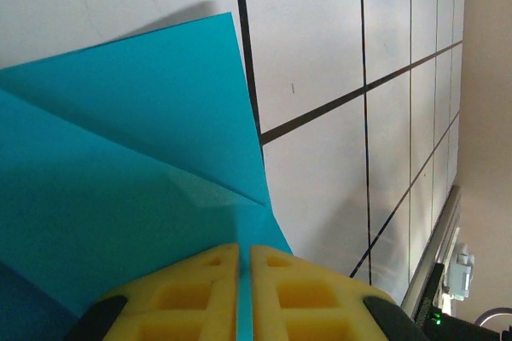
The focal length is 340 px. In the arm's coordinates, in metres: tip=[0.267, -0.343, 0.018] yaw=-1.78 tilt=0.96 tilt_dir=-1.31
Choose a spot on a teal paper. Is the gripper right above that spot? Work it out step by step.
Teal paper: at (114, 165)
Where the gripper would land: (217, 252)
Gap right in the image ≈ -0.035 m
Gap up in the image ≈ 0.030 m
Image right, in the arm's axes = (cos(yaw), sin(yaw)) = (cos(-1.78), sin(-1.78)) = (-0.208, -0.978)
Image up, in the arm's axes = (-sin(yaw), cos(yaw)) = (0.978, -0.208)
Move = gap right × image right + gap up × image up = -0.035 × (-0.208, -0.978) + 0.030 × (0.978, -0.208) = (0.037, 0.028) m
Target = tip + move = (0.267, -0.343) + (0.037, 0.028) = (0.304, -0.315) m
Distance to move = √(0.037² + 0.028²) = 0.046 m
Lined up (within 0.02 m)? 0.046 ≥ 0.02, so no
